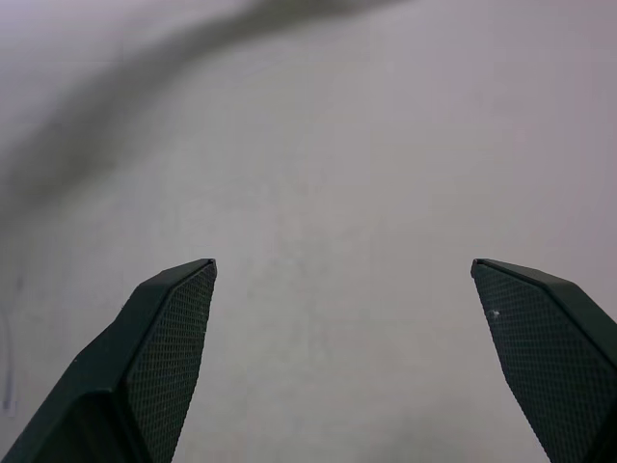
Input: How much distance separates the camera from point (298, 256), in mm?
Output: Depth: 202 mm.
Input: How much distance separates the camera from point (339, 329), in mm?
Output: Depth: 174 mm.
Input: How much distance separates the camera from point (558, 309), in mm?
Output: Depth: 68 mm.
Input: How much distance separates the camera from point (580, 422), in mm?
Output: Depth: 63 mm.
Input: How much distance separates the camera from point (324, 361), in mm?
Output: Depth: 162 mm.
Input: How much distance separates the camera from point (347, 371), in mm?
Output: Depth: 156 mm.
